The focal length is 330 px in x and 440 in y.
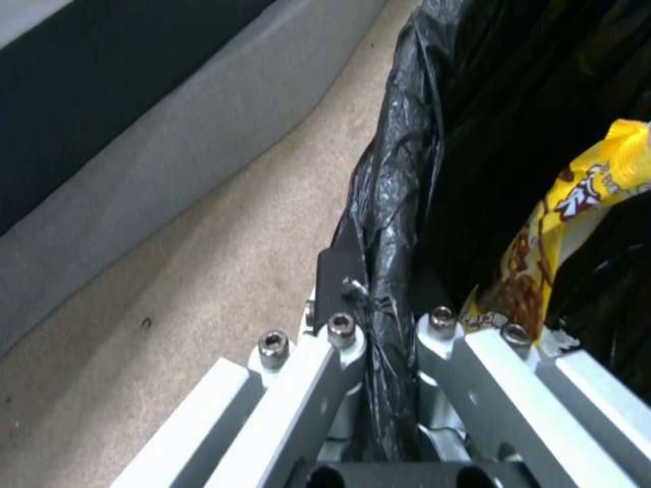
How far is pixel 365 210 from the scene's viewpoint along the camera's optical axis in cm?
13.0

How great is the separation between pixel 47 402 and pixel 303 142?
1.723 ft

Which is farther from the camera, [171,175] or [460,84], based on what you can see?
[171,175]

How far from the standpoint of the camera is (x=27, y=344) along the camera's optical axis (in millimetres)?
527

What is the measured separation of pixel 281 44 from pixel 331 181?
197mm

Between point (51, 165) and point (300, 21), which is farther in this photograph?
point (300, 21)

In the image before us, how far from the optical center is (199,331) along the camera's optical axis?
19.50 inches

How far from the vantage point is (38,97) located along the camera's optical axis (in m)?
0.352

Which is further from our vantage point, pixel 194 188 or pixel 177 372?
pixel 194 188

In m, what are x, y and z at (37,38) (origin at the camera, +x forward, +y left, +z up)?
(0.326, 0.288, 0.157)

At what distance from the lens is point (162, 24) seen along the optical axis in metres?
0.428

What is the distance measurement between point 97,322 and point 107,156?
207 mm

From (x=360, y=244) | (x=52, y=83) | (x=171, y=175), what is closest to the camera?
(x=360, y=244)

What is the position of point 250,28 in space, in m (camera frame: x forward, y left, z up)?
(0.530, 0.121, 0.267)

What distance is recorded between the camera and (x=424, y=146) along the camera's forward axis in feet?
0.413

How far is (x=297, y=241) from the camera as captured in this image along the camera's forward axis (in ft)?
1.794

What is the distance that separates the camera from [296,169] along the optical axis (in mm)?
628

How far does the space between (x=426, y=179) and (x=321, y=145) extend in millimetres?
545

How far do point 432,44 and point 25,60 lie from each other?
40.3cm

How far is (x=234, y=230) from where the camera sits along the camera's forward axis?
0.578m

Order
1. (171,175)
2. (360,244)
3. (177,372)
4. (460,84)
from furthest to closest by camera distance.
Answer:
(171,175), (177,372), (460,84), (360,244)

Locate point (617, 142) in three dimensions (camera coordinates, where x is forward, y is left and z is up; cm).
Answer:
(15.4, -13.8, 3.7)

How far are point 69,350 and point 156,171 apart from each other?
9.86 inches
